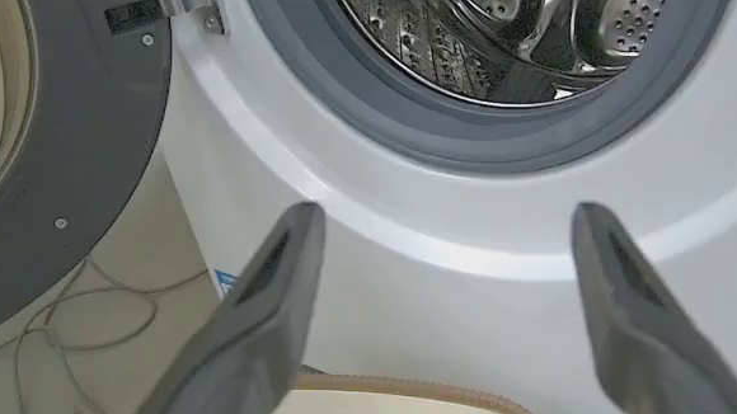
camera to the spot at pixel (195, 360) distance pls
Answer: About 8.3 centimeters
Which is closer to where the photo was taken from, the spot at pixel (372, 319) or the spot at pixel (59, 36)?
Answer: The spot at pixel (59, 36)
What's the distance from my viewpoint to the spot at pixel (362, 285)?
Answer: About 55.8 centimeters
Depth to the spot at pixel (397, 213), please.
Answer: About 50.8 centimeters
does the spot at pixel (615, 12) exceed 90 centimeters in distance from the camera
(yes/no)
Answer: No
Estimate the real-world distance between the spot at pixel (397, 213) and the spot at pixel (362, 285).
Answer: About 8.5 centimeters
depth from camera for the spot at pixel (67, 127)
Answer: About 45.7 centimeters
